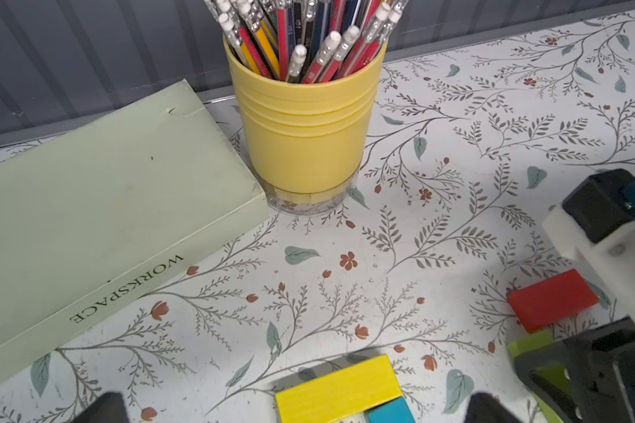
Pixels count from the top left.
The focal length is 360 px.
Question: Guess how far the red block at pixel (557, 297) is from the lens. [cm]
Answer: ~29.0 cm

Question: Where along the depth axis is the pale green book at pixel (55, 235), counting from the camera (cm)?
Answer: ~30.5 cm

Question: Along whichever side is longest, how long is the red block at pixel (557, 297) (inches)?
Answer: ~2.6 in

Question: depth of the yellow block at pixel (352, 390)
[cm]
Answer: ~26.2 cm

